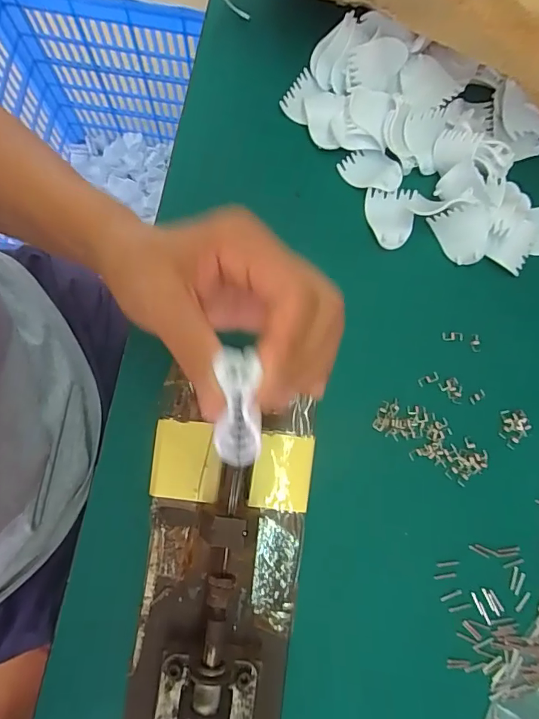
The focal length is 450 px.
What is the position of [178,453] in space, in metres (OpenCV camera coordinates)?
(-0.062, 0.064, 0.310)

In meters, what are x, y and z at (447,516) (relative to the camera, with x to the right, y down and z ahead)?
(0.127, 0.112, 0.324)

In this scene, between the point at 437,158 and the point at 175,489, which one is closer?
the point at 175,489

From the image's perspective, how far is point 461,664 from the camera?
12.09 inches

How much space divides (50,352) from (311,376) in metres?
0.281

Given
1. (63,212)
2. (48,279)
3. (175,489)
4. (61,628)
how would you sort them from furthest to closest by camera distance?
(48,279)
(61,628)
(175,489)
(63,212)

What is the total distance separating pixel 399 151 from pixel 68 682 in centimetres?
45.7

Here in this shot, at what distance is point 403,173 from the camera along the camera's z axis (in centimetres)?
35.2

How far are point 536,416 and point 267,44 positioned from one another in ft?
1.203

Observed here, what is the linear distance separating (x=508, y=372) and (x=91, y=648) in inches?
14.81

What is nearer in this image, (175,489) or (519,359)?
(175,489)

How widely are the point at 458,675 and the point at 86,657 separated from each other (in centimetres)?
26.4

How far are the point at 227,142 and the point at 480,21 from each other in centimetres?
19.5

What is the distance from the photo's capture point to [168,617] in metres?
0.294

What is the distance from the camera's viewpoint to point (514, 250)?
350mm

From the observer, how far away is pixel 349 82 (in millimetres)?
352

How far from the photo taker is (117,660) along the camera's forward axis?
0.337 metres

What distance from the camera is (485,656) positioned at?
0.310 m

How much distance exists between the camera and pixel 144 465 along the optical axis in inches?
16.59

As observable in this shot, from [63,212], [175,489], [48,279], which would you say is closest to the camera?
[63,212]

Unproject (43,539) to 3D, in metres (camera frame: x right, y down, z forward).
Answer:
(-0.191, 0.152, 0.384)

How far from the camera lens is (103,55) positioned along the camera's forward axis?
84.4cm
